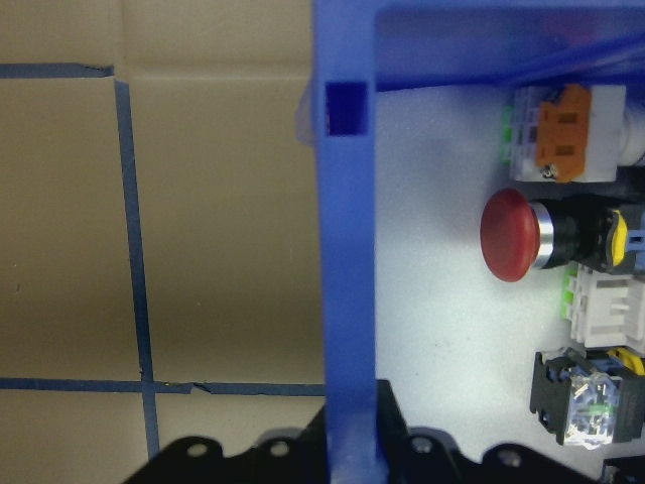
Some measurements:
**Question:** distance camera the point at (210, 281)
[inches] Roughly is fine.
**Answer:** Roughly 14 in from the viewpoint.

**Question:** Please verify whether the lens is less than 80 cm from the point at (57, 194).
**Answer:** yes

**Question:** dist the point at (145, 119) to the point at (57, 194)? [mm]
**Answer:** That's roughly 88 mm.

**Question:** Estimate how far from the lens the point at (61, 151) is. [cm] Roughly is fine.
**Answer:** I'd estimate 34 cm.

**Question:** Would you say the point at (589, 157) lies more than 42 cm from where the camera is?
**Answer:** no

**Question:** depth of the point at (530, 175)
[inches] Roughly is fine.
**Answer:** Its depth is about 9 in.

